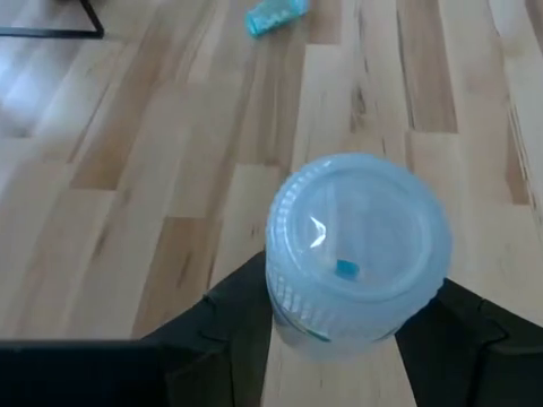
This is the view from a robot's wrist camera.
**I need the depth offset of the point at <354, 101> relative to the point at <180, 289>, please. (in millimetres) Just the number.**
65

**I need the depth offset of the point at <329, 37> relative to the point at <49, 265>, please. (in millimetres) Just the number.**
89

**I need the depth offset of the point at <87, 266> relative to the point at <235, 335>, please. (in millimetres) Just the number.**
202

**What distance separates the point at <97, 327> from the camera? (in millimetres) Just the number.**
241

**Give the 3D distance separating the point at <180, 289> and the point at <235, 335>. (in millimetres) Just the number.**
197

**Now find how far the point at <97, 327> is from the point at <49, 265>. (in millimetres) Just the number.**
62

